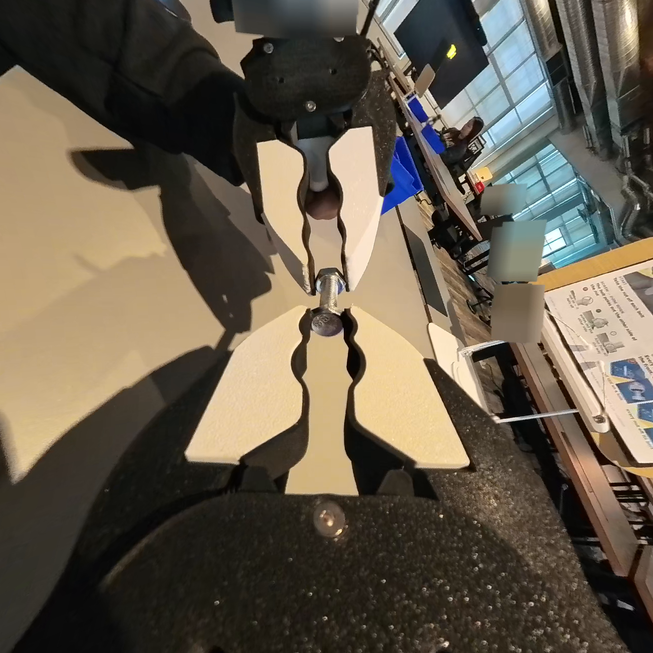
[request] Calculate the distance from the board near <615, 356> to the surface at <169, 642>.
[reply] 0.599 m
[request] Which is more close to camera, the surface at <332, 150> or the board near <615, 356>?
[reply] the surface at <332, 150>
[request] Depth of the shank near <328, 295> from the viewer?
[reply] 0.146 m
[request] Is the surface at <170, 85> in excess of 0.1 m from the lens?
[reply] yes
